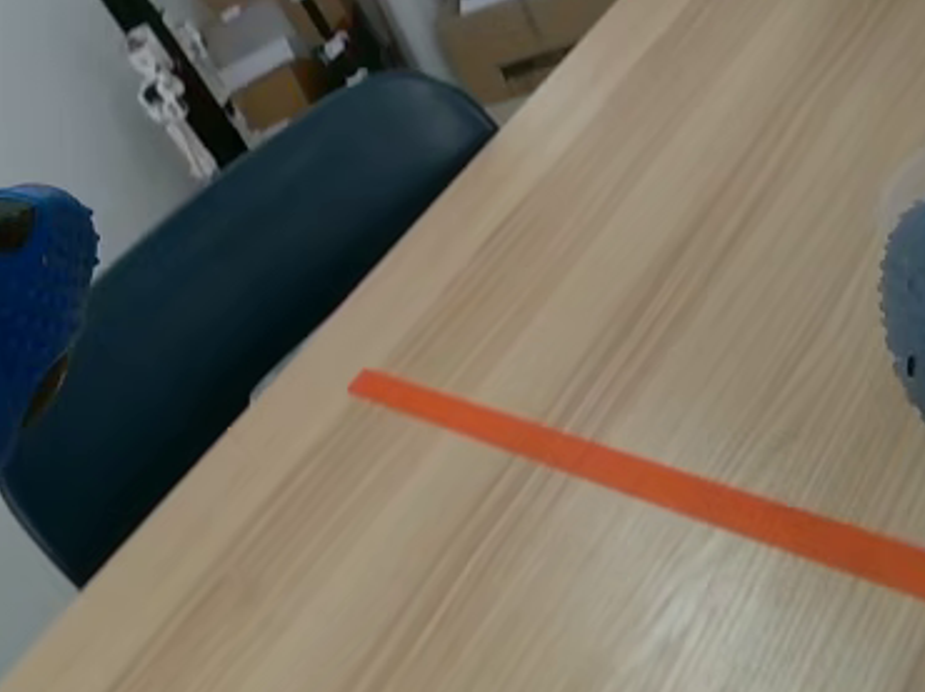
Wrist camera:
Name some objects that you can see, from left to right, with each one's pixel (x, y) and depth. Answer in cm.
dark blue chair: [178, 336], 68.0 cm
cardboard box: [291, 88], 234.5 cm

